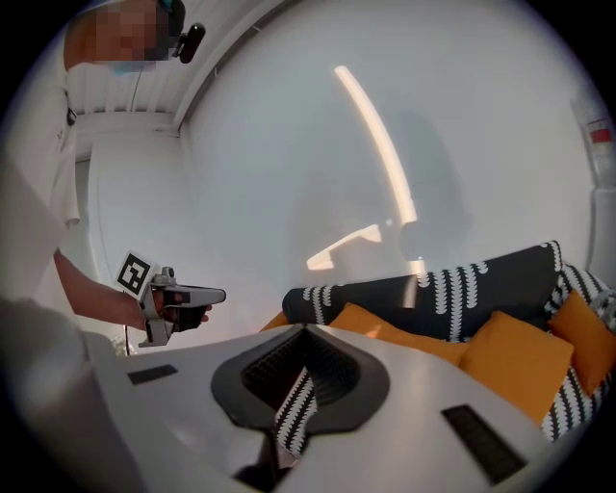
Seen from the camera, point (344,306) lies at a depth of 27 inches.
The direct distance between point (399,149) and point (344,306) works out to 29 inches.
Point (342,175) lies at roughly 23 inches from the camera.
In this image, point (240,304) is behind point (397,138) by roughly 35 inches.
